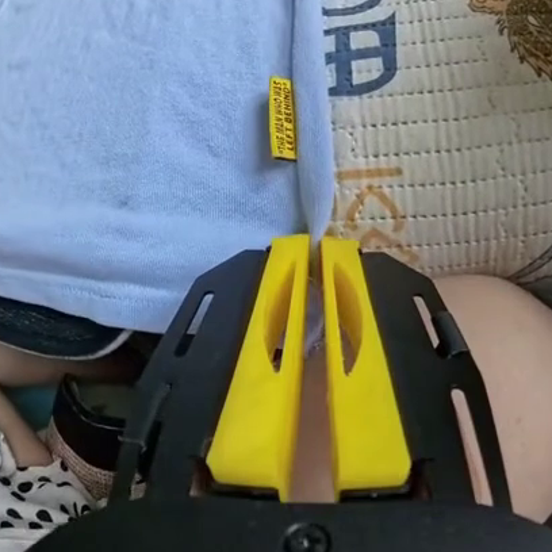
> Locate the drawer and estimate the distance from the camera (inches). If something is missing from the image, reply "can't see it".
can't see it
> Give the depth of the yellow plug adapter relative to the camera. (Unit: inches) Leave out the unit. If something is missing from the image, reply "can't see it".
can't see it
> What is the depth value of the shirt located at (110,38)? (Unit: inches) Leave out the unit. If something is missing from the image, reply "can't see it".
7.8
